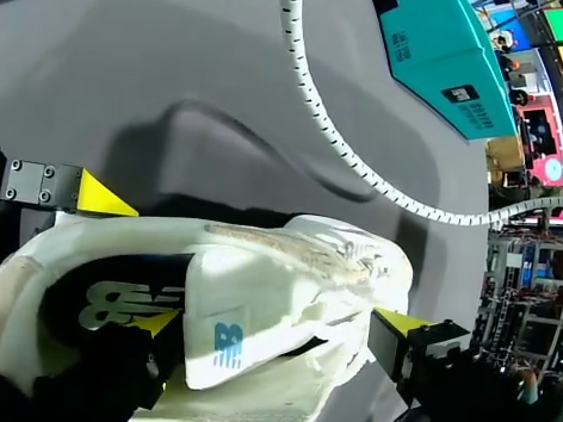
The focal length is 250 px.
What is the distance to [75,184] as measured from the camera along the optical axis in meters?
0.091

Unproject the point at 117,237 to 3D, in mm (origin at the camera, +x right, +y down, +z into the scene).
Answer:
(-53, 8, 69)

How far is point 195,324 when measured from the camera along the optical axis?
0.088 m

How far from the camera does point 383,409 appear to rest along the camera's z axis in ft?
1.003

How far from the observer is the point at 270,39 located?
0.630ft

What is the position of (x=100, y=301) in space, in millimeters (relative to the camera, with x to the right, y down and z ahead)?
(-88, 43, 94)

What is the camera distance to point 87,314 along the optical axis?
8.9 cm

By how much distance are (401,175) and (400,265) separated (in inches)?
6.04

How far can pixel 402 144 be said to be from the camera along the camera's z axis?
0.977 ft

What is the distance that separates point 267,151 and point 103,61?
14.7 centimetres

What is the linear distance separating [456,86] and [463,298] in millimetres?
495

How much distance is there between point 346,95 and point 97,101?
228 millimetres

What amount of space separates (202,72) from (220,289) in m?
0.155

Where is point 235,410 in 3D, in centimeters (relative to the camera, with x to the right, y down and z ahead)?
(-1.8, 8.0, 7.7)

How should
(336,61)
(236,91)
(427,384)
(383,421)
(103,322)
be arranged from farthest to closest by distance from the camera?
(383,421), (336,61), (236,91), (103,322), (427,384)

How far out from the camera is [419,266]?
32.6 centimetres

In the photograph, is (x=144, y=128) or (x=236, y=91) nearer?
(x=144, y=128)

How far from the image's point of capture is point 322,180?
0.727 feet

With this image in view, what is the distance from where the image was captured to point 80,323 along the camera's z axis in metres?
0.086

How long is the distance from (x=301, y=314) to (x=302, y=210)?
0.372ft

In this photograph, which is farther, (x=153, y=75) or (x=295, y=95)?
(x=295, y=95)

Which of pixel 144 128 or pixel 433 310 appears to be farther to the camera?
pixel 433 310

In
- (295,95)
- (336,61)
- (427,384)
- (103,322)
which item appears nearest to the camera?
(427,384)
